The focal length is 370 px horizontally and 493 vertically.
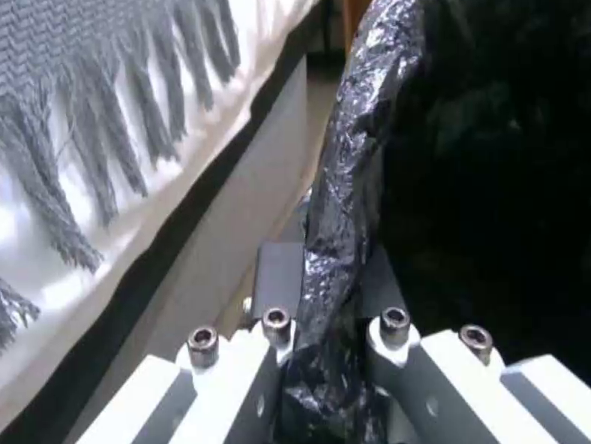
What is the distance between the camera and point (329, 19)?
1707 mm

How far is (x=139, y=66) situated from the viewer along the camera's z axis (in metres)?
0.32

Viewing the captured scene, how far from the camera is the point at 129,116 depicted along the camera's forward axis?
0.31 m

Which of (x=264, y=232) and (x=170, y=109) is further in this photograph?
(x=264, y=232)

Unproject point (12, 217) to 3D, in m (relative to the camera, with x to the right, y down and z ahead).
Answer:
(-0.166, -0.002, 0.208)

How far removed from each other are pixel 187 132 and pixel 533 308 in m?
0.33

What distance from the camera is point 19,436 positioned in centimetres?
29.3

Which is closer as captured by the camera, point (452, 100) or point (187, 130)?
point (452, 100)

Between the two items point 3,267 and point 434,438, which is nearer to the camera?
point 434,438

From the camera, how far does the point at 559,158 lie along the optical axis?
0.18 m

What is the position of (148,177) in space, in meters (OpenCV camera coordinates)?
(-0.134, -0.030, 0.330)

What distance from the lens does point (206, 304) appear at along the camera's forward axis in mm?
645

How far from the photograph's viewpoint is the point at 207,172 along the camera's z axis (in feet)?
1.81

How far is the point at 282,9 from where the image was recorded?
0.70m

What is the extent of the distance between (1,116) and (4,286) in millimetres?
74

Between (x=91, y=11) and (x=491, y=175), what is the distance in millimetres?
290

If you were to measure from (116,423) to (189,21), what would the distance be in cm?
39.3

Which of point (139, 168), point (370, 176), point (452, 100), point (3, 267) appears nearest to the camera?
point (370, 176)

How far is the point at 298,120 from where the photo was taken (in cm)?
102.7

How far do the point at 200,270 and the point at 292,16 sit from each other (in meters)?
0.44

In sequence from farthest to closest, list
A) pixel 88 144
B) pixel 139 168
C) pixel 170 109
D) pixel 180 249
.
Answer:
1. pixel 180 249
2. pixel 170 109
3. pixel 139 168
4. pixel 88 144

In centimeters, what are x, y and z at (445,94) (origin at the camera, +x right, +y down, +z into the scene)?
(6.3, -4.0, 15.8)

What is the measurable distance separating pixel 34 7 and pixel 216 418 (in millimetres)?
261
